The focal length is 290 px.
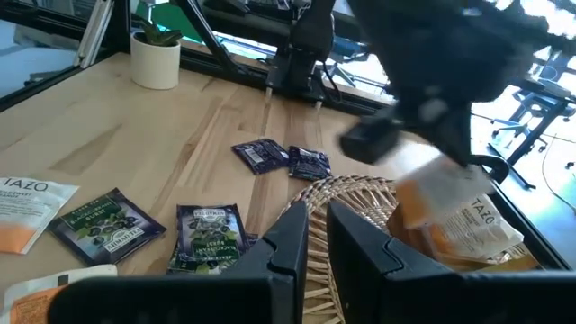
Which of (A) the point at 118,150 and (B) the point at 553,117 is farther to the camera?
(B) the point at 553,117

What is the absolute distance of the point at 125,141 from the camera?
1.209ft

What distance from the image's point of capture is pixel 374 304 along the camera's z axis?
0.06 meters

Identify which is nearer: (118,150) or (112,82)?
(118,150)

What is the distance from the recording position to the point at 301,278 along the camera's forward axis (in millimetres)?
73

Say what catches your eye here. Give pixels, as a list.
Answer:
- basket [361,211]

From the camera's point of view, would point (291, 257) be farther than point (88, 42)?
No

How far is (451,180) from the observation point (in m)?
0.27

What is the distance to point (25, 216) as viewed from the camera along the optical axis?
0.820 ft

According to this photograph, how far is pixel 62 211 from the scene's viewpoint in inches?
10.44

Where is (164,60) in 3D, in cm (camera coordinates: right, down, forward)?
(-21.1, -16.7, 47.4)

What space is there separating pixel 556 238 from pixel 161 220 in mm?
2846

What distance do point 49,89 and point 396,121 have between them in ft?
1.55

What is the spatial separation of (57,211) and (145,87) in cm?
28.7

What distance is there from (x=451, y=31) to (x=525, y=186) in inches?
128.99

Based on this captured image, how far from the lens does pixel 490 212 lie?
30.8cm

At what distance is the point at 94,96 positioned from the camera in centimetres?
42.8

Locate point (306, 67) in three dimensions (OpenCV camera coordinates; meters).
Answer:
(0.026, -0.196, 0.599)
